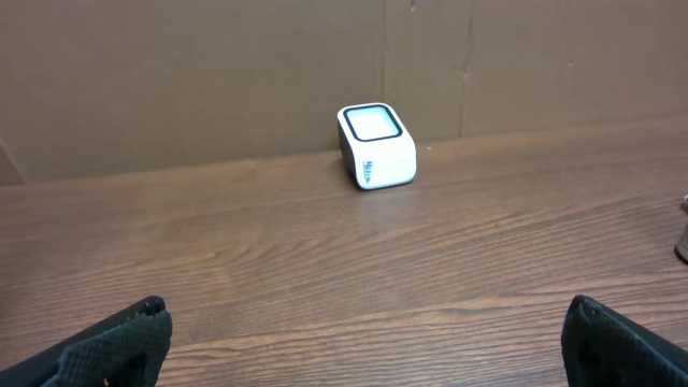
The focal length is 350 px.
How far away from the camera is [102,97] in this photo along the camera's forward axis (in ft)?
1.833

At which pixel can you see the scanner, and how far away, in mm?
(376, 145), 473 mm

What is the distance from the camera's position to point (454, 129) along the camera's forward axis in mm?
642

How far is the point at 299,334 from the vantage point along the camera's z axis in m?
0.291

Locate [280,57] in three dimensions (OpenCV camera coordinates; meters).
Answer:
(-0.103, -0.217, 0.550)

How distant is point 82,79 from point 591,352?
27.35 inches

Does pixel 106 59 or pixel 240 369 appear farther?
pixel 106 59

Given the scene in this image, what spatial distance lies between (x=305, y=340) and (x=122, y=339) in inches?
8.98

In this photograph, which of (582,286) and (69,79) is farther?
(69,79)

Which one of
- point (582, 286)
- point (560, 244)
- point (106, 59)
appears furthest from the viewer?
point (106, 59)

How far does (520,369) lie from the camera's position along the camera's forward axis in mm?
254

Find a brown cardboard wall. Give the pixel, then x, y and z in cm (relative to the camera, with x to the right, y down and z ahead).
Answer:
[216,75], at (-20.6, -19.0, 55.7)

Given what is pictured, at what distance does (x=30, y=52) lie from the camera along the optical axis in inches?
20.42

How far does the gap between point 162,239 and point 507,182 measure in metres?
0.463

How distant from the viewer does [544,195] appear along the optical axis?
45.9cm

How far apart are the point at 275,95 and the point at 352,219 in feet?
0.901

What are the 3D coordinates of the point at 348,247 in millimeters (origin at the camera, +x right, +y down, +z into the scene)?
(4, 59, 387)

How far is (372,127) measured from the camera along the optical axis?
1.635 feet

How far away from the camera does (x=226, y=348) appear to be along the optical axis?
283 millimetres
